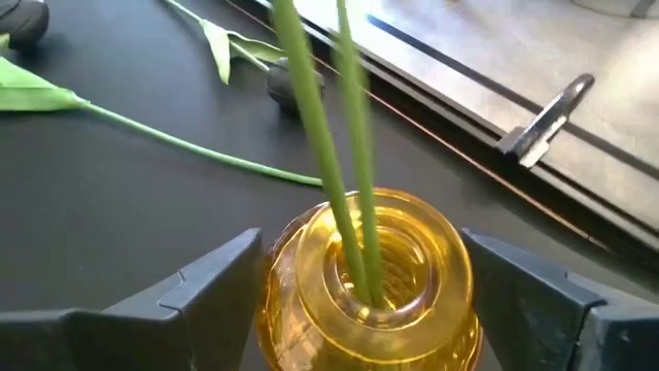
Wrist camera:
Question: Would taping a card over the left half of the image leave the leaf at pixel (28, 94) mostly uncovered? Return JSON.
Answer: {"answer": "no"}

Question: Which object has less sideways clearance from the picture's right border, the leaf at pixel (28, 94) or the yellow vase at pixel (410, 325)? Return JSON.
Answer: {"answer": "the yellow vase"}

